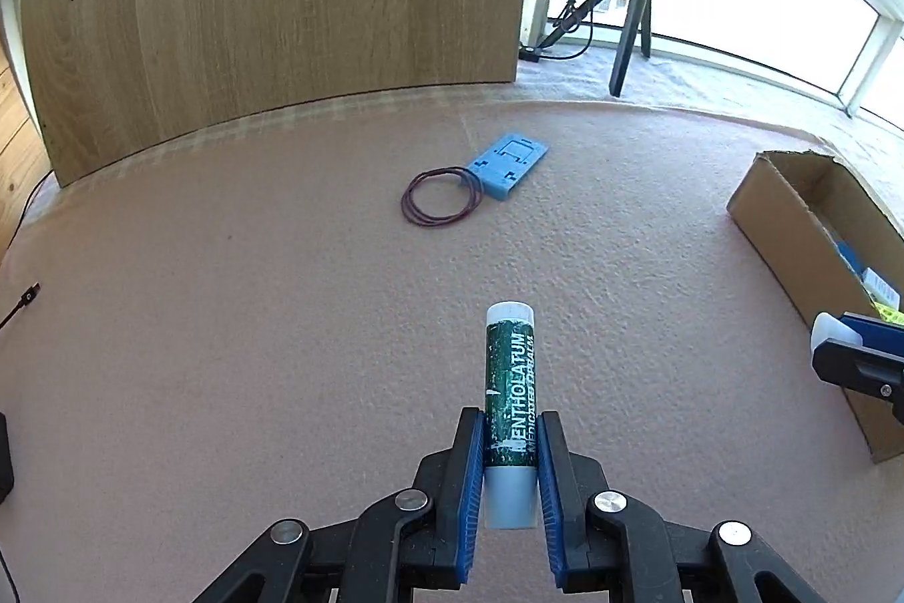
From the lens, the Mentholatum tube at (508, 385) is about 0.12 m away.
